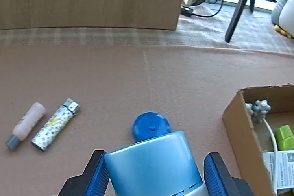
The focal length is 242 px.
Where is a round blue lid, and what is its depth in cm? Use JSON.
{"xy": [151, 125], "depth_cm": 31.9}
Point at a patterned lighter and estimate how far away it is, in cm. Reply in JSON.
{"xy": [56, 125], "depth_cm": 29.3}
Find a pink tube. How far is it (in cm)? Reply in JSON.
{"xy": [25, 125], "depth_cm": 27.6}
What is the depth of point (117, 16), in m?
0.436
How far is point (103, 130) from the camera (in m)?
0.315
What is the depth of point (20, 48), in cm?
37.5
